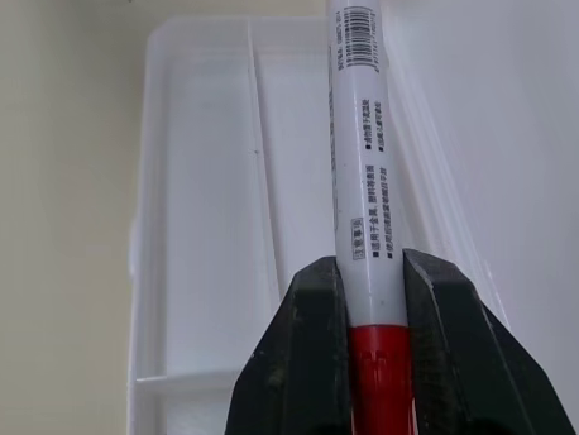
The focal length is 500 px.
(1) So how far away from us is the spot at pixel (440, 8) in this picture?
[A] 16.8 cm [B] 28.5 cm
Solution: A
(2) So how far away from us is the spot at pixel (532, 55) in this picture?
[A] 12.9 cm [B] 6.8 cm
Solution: A
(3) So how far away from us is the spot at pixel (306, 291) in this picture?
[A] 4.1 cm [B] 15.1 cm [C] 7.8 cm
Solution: C
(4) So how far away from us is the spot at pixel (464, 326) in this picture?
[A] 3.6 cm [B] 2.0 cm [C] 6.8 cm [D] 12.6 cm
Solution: C
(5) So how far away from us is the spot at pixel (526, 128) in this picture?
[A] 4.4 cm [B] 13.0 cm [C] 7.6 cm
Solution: B
